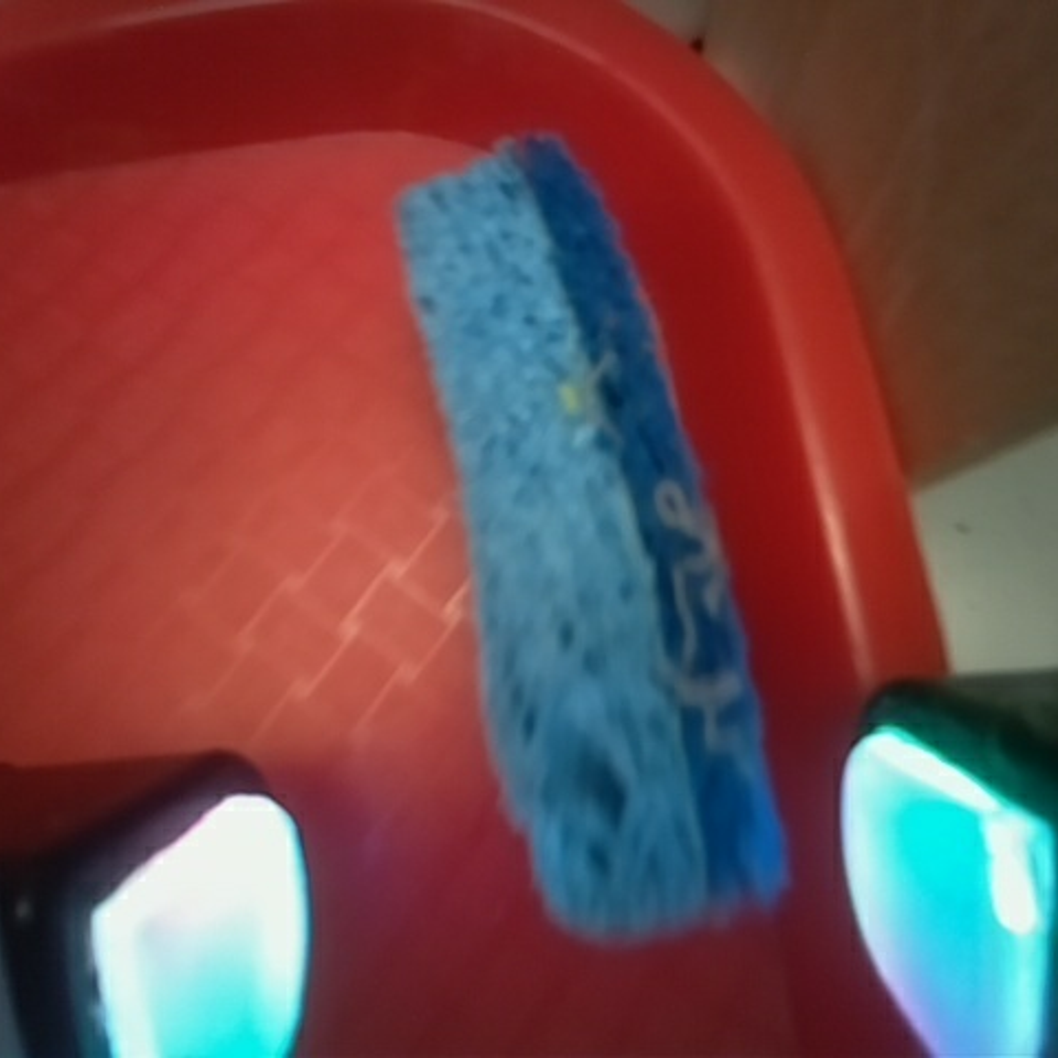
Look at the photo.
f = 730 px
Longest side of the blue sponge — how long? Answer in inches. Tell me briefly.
around 2.6 inches
